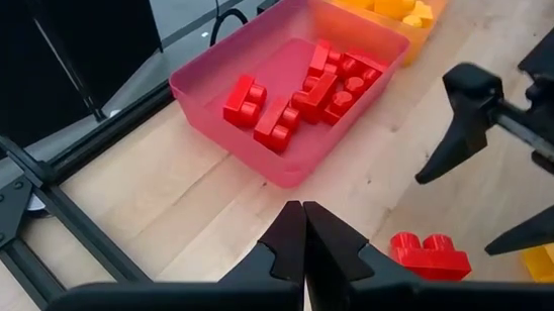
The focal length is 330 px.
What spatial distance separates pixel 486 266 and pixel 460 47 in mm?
358

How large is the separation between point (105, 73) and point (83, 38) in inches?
8.37

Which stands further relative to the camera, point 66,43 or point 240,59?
point 66,43

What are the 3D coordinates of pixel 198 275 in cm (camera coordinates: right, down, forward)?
(-7.6, 11.6, 31.1)

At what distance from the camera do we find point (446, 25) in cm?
56.3

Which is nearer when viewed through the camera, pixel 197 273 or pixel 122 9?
pixel 197 273

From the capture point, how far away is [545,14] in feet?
1.93

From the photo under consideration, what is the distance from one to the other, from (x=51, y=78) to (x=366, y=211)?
142.6cm

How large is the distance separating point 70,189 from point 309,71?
0.33 meters

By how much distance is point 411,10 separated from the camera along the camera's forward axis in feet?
1.64

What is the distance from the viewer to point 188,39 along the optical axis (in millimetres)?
1969

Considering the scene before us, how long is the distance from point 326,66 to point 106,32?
1.37 m

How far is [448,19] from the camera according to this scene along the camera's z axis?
57.4 cm

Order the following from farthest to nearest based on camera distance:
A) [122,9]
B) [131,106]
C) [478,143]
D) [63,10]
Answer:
[122,9] > [63,10] > [131,106] > [478,143]

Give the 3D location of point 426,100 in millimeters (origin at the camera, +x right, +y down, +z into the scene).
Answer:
(206, -76, 458)

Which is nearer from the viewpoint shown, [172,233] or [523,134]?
[523,134]

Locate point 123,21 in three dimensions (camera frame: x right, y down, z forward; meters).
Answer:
(-0.721, -0.630, 1.531)

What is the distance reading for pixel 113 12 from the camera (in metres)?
1.46

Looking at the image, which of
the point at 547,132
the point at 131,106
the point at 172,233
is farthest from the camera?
the point at 131,106

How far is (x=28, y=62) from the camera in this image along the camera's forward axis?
1.20 meters

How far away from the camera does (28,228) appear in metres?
0.33

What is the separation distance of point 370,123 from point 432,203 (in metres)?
0.13

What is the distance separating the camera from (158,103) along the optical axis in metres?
0.42
